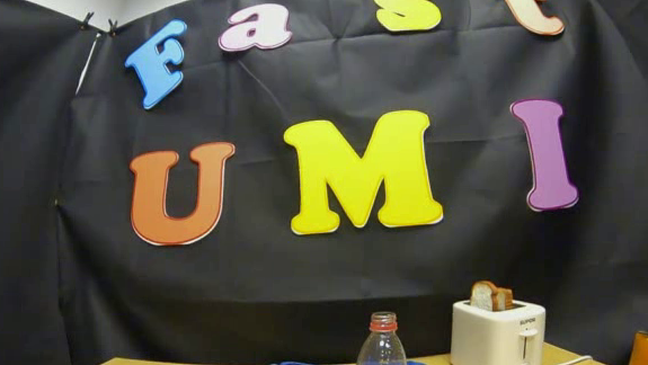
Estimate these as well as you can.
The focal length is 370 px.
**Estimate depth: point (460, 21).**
I'd say 87.2 centimetres.

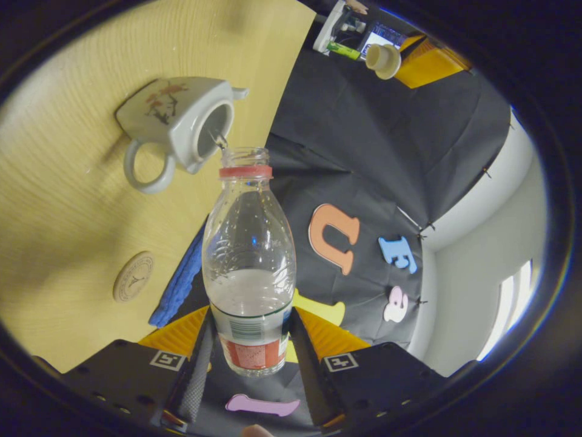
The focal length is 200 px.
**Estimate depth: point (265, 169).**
I'd say 10.5 centimetres.

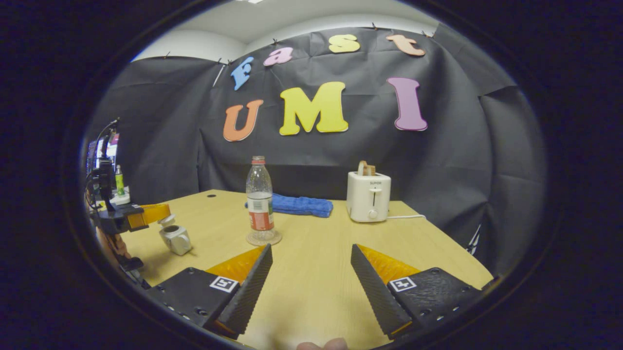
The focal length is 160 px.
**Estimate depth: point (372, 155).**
I'd say 62.0 centimetres.

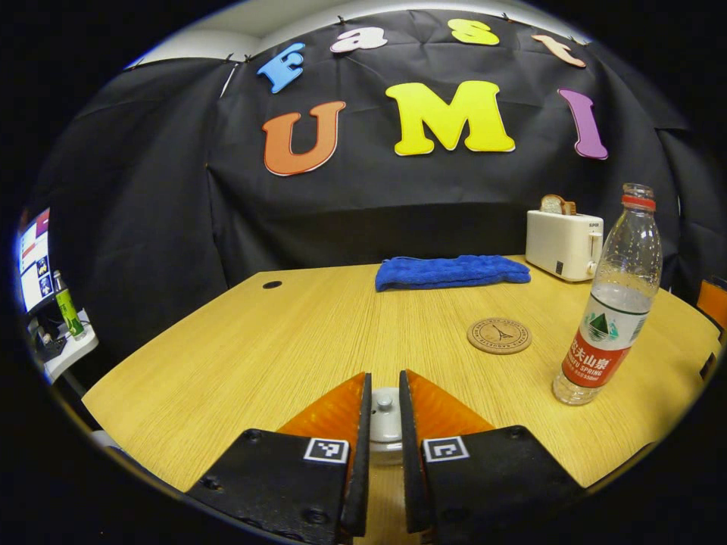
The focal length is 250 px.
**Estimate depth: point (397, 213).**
I'd say 62.0 centimetres.

